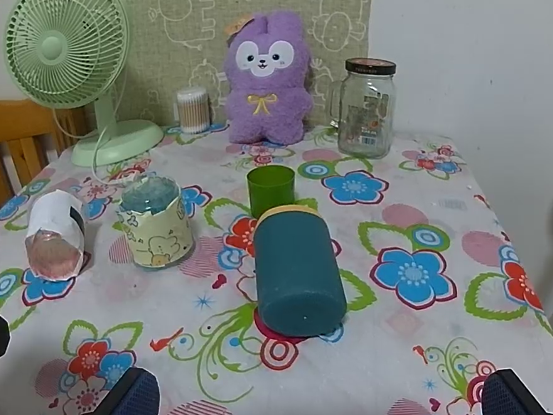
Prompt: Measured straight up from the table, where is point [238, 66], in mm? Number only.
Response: 123

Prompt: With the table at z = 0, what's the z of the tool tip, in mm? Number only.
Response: 119

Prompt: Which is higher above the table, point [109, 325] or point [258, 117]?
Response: point [258, 117]

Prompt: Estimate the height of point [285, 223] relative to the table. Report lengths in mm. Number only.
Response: 54

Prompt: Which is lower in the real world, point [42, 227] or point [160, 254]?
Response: point [160, 254]

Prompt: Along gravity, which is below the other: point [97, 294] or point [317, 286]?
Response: point [97, 294]

